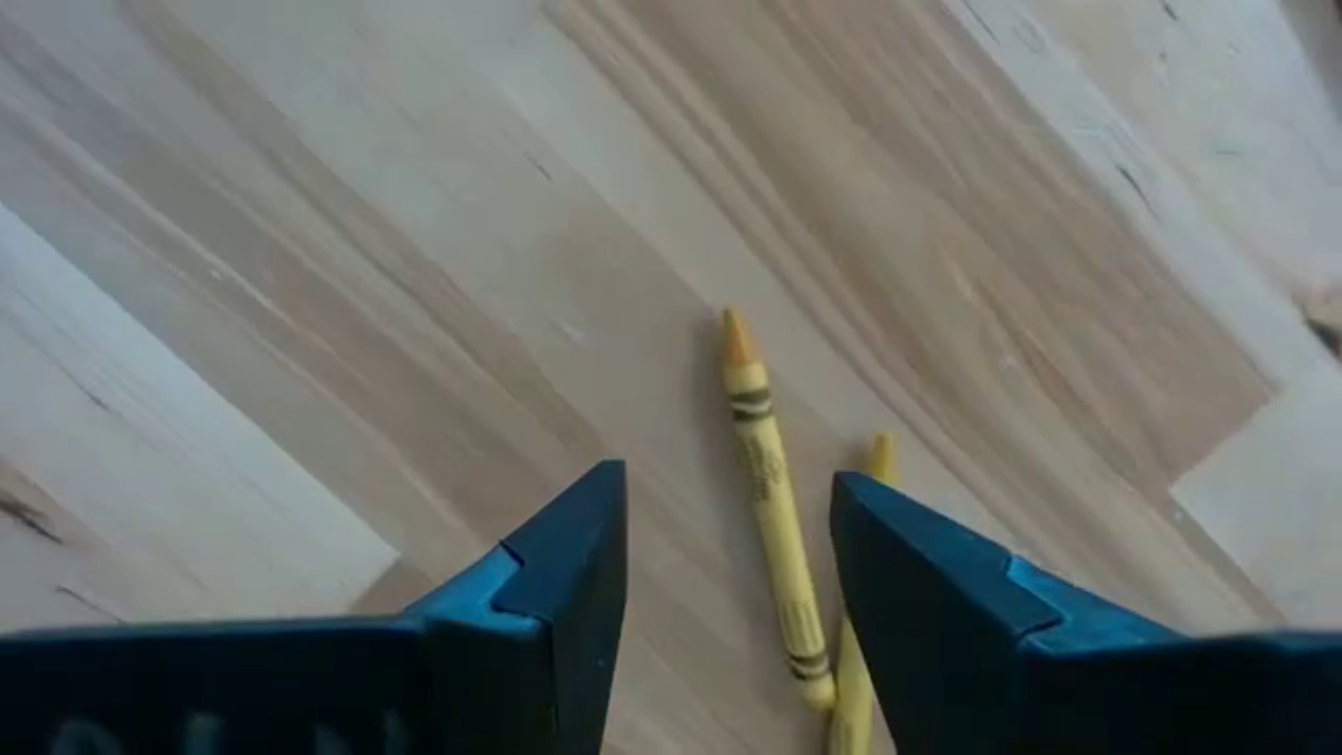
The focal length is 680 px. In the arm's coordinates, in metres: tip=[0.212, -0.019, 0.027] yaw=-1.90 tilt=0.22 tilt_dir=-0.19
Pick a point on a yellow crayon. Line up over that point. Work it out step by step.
Yellow crayon: at (768, 523)
Where the gripper would land: (740, 442)
Error right in the picture ~ 0.006 m
Error up in the picture ~ -0.018 m
Picture right, in the arm's axes = (cos(yaw), sin(yaw)) = (cos(-1.90), sin(-1.90)) = (-0.323, -0.946)
Picture up, in the arm's axes = (-sin(yaw), cos(yaw)) = (0.946, -0.323)
Move = error right * picture right + error up * picture up = 0.006 * (-0.323, -0.946) + (-0.018) * (0.946, -0.323) = (-0.019, 0.000) m
New position = tip + move = (0.212, -0.019) + (-0.019, 0.000) = (0.193, -0.019) m
Length of the move = sqrt((-0.019)**2 + 0.000**2) = 0.019 m
Lined up before the move (within 0.02 m)? 0.019 < 0.02, so yes
